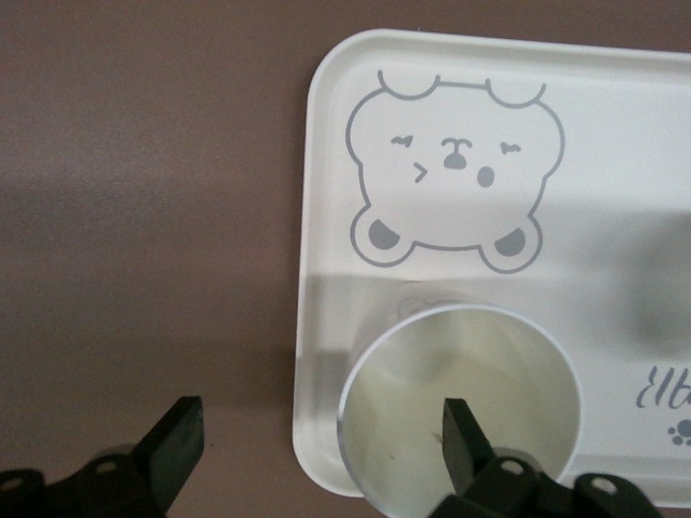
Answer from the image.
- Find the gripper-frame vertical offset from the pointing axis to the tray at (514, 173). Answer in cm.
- Move the gripper 10.2 centimeters up.
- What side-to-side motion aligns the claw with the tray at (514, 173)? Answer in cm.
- About 8.9 centimeters right.
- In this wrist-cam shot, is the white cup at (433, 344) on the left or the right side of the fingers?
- That's right.
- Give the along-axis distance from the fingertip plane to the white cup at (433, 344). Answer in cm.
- Roughly 4.5 centimeters ahead of the tips.
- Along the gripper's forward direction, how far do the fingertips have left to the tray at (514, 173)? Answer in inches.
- Around 1.7 inches to go.
